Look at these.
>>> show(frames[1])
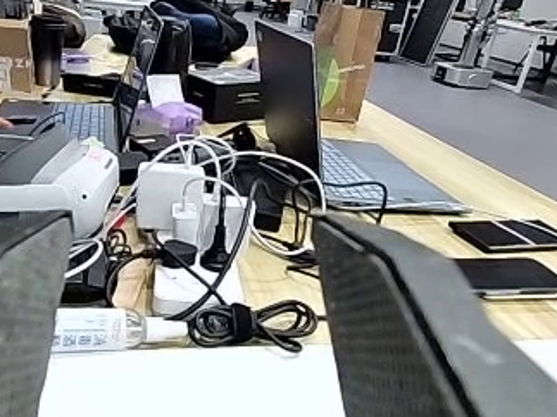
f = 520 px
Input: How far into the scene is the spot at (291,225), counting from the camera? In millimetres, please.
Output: 762
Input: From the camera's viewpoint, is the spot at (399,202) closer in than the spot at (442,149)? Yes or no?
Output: Yes
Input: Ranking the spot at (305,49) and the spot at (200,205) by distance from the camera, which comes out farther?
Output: spot at (305,49)
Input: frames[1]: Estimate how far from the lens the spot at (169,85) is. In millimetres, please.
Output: 1063
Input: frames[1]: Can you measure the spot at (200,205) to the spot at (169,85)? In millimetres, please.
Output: 569
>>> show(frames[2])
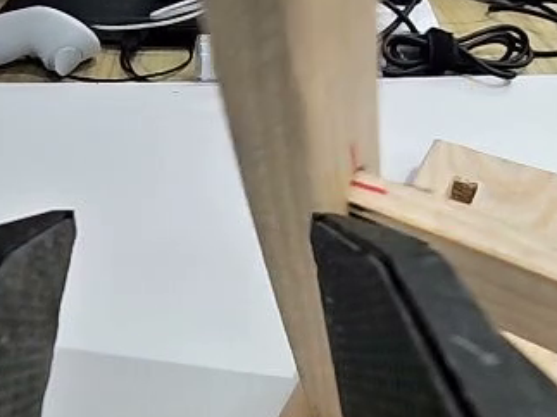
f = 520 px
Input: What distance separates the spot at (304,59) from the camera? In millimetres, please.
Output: 89
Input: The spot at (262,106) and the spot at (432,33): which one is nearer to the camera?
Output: spot at (262,106)
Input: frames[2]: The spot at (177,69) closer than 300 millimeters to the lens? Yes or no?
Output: No
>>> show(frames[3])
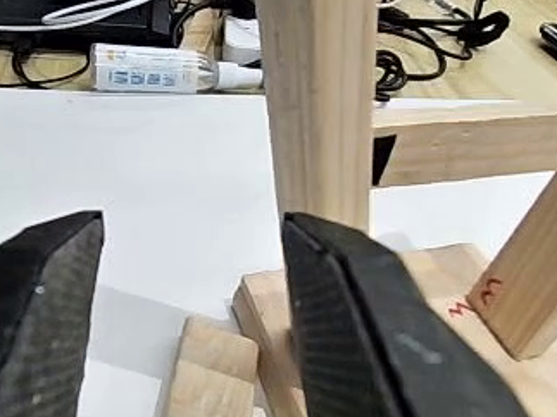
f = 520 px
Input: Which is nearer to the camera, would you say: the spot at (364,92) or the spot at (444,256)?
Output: spot at (364,92)
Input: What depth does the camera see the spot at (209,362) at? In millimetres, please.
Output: 225
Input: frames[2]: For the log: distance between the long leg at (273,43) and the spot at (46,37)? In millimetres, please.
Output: 393
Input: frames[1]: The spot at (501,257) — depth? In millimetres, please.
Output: 777
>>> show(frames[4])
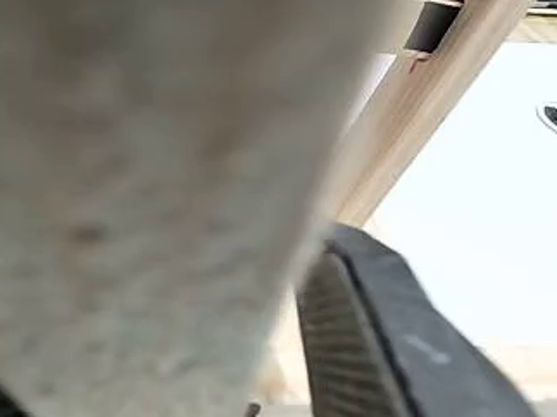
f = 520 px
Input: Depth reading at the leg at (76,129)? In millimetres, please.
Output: 33
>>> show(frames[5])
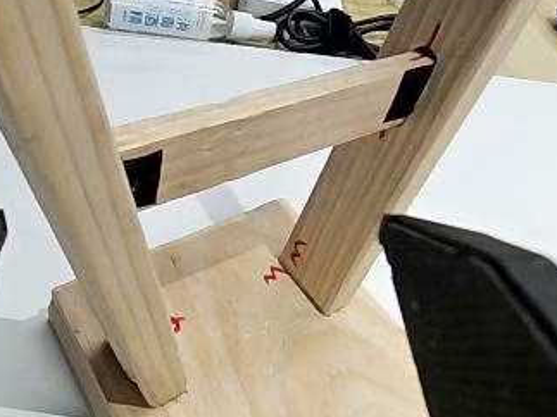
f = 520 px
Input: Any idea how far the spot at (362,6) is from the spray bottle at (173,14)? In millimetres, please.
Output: 235
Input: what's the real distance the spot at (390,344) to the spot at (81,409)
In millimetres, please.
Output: 142
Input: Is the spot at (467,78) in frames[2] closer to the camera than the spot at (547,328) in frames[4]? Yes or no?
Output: No
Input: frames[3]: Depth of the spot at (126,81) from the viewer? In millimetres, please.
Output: 392
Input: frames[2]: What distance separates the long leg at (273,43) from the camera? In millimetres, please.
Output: 86
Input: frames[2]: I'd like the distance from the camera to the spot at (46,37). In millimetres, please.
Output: 409
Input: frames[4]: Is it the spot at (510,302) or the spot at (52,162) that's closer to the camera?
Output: spot at (52,162)
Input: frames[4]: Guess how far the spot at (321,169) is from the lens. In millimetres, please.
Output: 42
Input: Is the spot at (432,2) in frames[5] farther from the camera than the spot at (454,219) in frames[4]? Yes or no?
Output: No
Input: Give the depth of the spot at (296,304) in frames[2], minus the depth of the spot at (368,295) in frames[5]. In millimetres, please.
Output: -133
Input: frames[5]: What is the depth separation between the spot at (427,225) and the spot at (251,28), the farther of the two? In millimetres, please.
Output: 343
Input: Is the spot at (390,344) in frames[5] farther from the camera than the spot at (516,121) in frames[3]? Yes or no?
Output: Yes
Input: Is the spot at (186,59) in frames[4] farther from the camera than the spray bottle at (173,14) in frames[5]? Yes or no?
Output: No
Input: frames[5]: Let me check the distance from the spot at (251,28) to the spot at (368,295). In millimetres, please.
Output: 263
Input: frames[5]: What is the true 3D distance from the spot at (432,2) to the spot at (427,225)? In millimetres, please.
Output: 102
